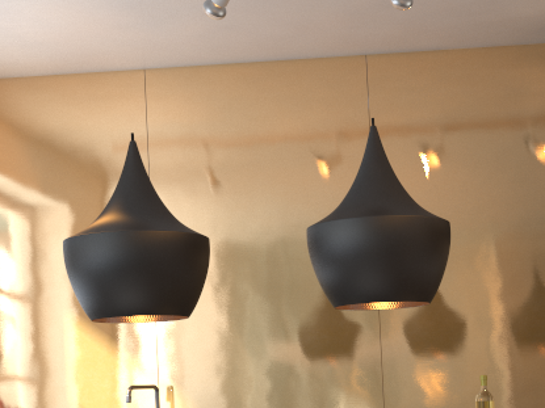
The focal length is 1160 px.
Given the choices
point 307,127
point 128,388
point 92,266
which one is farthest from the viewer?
point 307,127

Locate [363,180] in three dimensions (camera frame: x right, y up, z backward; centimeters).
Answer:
(25, 7, -330)

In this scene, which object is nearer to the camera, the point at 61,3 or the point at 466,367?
the point at 61,3

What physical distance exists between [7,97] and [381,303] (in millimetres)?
3076

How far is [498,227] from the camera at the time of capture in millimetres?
5439

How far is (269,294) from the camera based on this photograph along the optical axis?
220 inches

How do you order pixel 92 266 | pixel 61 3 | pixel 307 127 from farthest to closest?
pixel 307 127 → pixel 61 3 → pixel 92 266

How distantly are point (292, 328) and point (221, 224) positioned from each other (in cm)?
60

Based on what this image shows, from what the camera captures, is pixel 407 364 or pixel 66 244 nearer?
pixel 66 244

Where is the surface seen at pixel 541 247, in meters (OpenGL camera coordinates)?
(1.26, -0.19, -5.39)

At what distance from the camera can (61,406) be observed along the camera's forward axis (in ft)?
18.6

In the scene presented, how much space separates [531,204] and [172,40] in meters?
1.80

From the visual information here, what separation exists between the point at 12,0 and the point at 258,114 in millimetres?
1308

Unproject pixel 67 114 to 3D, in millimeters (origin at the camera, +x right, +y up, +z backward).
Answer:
(-974, 416, -5890)

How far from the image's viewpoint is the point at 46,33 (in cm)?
531

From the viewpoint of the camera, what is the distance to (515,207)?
544 centimetres

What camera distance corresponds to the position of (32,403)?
5697 mm

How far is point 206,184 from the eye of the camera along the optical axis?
5.72 meters

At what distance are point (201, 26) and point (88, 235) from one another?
2.16m

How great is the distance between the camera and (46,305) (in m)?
5.76

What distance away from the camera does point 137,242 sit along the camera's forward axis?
324 centimetres

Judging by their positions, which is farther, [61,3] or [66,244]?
[61,3]

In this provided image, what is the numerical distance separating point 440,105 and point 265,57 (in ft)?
2.82
